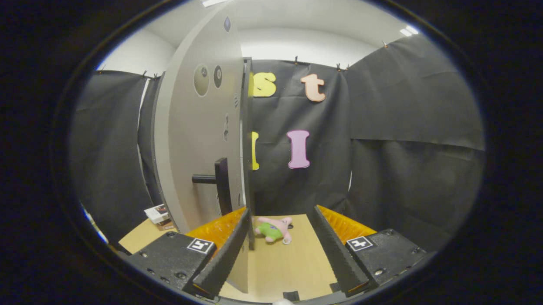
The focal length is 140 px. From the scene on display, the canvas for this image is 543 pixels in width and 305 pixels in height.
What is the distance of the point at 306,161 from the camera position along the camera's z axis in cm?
104.3

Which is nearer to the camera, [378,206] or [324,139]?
[378,206]

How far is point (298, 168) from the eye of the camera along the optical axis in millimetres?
1054

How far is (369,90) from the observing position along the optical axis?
68.8 cm

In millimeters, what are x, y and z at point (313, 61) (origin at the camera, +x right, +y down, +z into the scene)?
(358, -927, 935)

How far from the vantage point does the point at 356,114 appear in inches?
34.69

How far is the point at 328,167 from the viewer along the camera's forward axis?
1.028 metres

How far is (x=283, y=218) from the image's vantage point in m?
0.960

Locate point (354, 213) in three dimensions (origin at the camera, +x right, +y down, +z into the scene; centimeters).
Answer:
(65.9, 56.2, 87.8)

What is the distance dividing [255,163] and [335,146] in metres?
0.637

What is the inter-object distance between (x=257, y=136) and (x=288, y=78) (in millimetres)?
606

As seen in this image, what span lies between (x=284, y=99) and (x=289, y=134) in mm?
315

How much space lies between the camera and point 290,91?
992 mm

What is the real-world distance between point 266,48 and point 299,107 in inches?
30.20

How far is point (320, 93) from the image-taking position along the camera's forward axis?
3.188 feet

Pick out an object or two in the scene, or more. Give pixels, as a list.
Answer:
- dark bar handle (220, 182)
- shoe cabinet door (196, 139)
- small white box (157, 213)
- light wooden tabletop (288, 265)

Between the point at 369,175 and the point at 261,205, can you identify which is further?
the point at 261,205
